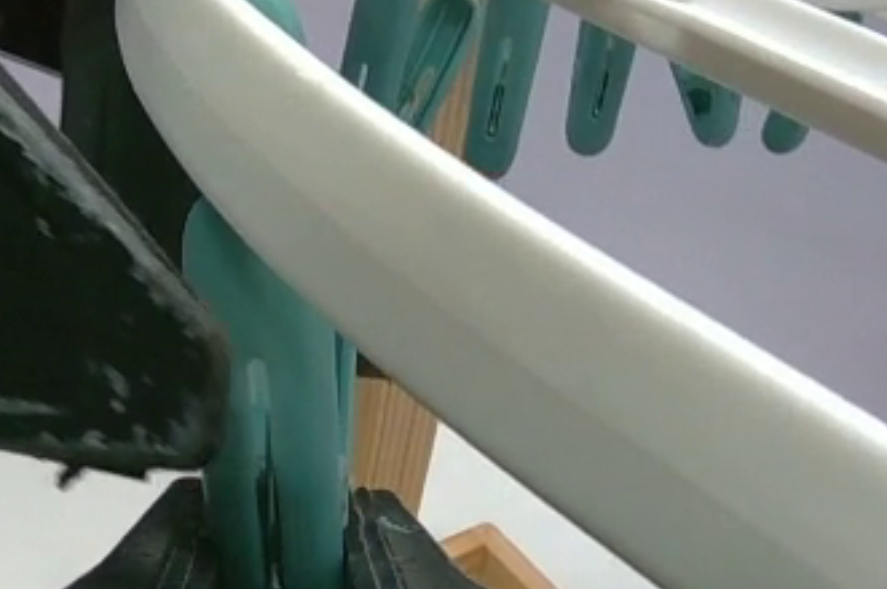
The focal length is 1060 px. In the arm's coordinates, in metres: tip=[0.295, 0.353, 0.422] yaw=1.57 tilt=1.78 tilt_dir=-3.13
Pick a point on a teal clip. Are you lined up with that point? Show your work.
Teal clip: pixel (280, 469)
Spot straight below the gripper: below the image
Gap right in the image ≈ 0.001 m
Gap up in the image ≈ -0.021 m, after correcting for the viewing angle (in raw pixels, the point is above the landing spot)
Image right, in the arm's axes = (cos(yaw), sin(yaw)) = (cos(1.57), sin(1.57)) = (0.001, 1.000)
Image up, in the arm's axes = (-sin(yaw), cos(yaw)) = (-1.000, 0.001)
Move = gap right × image right + gap up × image up = 0.001 × (0.001, 1.000) + (-0.021) × (-1.000, 0.001) = (0.021, 0.001) m
Goal = tip + move = (0.295, 0.353) + (0.021, 0.001) = (0.316, 0.354) m
Length of the move = √(0.021² + 0.001²) = 0.021 m
Lined up (within 0.02 m)? 0.021 ≥ 0.02, so no
